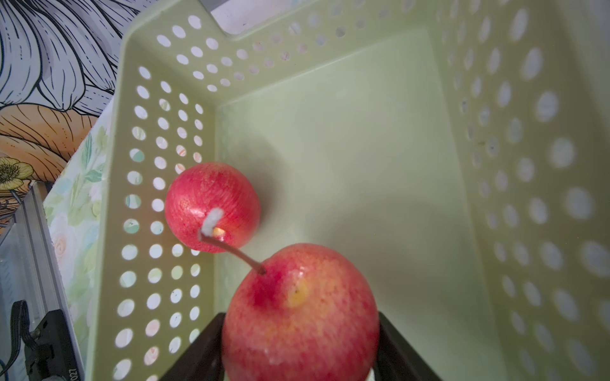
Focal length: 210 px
1. Distance of point (211, 345) relative to the bare apple at pixel (300, 316)? Round it. Say it as you would aloud.
Three centimetres
2. Compare the depth of point (454, 223) and the bare apple at pixel (300, 316). Which is farther?
Point (454, 223)
3. What's the distance from my viewpoint to point (491, 54)? Round it. Say it as you would aloud.
Nine centimetres
4. Of point (211, 345) and point (360, 152), which lies nearer to the camera?
Point (211, 345)
5. distance from camera to point (427, 58)? Round it. Say it as you would aloud.
Fifteen centimetres
6. From where the camera is, is point (552, 109) the more distant one compared to point (132, 191)?
No
